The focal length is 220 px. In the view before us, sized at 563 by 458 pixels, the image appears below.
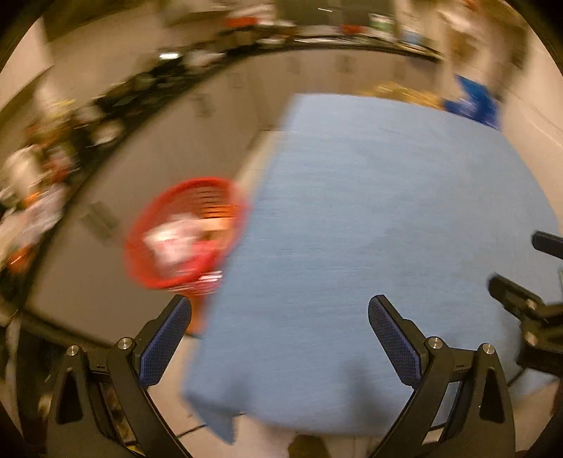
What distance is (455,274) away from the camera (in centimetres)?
19.6

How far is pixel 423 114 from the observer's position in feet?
1.362

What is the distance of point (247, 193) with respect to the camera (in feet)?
4.581

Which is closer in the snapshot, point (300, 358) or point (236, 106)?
point (300, 358)

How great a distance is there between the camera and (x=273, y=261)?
248 mm

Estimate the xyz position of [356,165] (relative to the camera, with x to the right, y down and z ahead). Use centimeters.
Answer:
(12.4, -11.2, 32.5)

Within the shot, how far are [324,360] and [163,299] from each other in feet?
3.146

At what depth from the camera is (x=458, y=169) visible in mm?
291

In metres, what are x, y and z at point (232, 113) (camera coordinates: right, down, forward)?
(-0.317, -0.799, 1.251)

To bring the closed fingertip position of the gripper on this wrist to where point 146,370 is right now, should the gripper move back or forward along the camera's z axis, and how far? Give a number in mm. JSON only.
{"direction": "back", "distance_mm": 74}

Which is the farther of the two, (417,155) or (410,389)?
(417,155)

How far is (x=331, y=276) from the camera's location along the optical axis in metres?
0.227

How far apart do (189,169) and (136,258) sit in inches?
32.18

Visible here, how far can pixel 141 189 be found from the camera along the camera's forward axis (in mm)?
716

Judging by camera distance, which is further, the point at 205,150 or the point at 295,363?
the point at 205,150

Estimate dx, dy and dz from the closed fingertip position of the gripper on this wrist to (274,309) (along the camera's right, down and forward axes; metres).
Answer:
(-0.006, 0.043, 0.085)

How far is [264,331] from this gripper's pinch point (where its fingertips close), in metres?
0.098

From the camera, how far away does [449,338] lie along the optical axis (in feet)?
0.520

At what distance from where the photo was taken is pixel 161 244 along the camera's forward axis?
1.138ft

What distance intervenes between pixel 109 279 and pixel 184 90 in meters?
0.890

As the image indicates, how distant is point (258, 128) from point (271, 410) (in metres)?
1.847

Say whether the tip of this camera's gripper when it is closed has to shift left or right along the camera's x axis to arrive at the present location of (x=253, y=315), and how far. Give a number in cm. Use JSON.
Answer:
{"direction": "left", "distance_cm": 2.8}

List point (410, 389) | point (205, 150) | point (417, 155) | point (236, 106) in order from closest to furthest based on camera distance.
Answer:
point (410, 389) → point (417, 155) → point (205, 150) → point (236, 106)

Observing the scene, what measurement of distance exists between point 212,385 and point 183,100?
109.1cm

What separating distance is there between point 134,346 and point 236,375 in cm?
15.3

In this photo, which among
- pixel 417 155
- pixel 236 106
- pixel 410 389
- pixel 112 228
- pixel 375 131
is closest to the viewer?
pixel 410 389

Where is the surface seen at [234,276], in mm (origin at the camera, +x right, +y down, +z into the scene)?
(-53, 48, 244)
